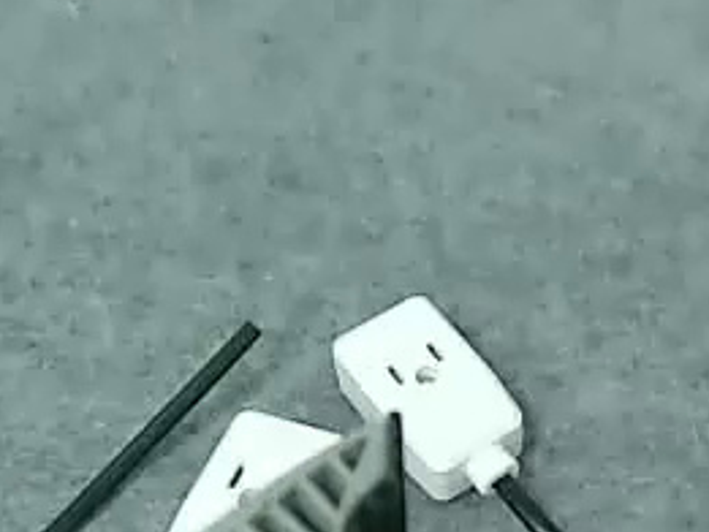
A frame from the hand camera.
1. Which is farther away in this picture, the point at (96,118) or the point at (615,327)?
It's the point at (96,118).
2. Distance between the point at (115,351) and the point at (598,522) please
I get 14.0 cm.
3. Give the depth of the point at (115,351) relative to the camera.
It's 34.8 cm away.
